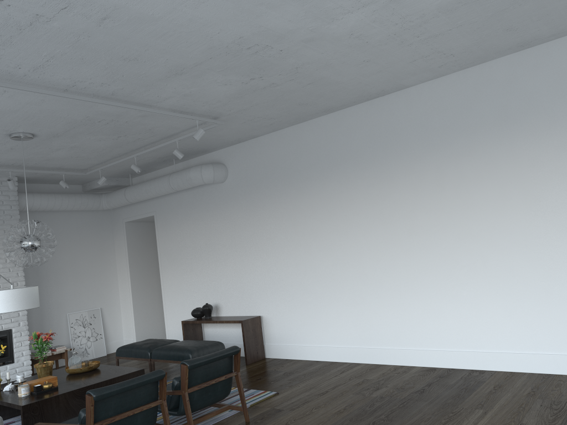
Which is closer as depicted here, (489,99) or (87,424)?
(87,424)

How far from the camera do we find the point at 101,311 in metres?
9.26

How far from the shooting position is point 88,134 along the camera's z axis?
19.8 feet

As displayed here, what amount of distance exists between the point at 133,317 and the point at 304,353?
4.07m

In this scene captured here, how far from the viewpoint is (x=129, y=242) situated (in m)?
9.48

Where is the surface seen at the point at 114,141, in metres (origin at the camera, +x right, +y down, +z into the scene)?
(-2.25, -0.94, 6.53)

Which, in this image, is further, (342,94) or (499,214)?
(342,94)

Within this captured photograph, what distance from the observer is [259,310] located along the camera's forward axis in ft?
23.8

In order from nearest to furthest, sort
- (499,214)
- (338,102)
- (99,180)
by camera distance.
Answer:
(499,214), (338,102), (99,180)

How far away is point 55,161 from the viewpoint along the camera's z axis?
23.6 feet

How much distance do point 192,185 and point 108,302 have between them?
337cm

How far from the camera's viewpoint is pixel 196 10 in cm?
338

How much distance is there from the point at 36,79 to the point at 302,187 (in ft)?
11.7

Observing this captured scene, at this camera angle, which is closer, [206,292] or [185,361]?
[185,361]

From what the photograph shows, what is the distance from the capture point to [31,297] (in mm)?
4525

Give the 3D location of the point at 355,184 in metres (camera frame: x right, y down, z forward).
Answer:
(0.91, -0.35, 6.20)

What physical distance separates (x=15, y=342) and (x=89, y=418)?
16.2 ft

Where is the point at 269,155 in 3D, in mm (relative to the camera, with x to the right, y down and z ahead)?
(-204, -829, 7101)

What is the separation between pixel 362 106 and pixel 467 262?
2265mm

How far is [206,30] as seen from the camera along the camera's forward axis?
3.70m

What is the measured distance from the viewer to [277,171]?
23.0 feet

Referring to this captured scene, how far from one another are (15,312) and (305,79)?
229 inches

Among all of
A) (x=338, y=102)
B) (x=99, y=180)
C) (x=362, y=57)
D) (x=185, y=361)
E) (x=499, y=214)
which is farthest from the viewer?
(x=99, y=180)
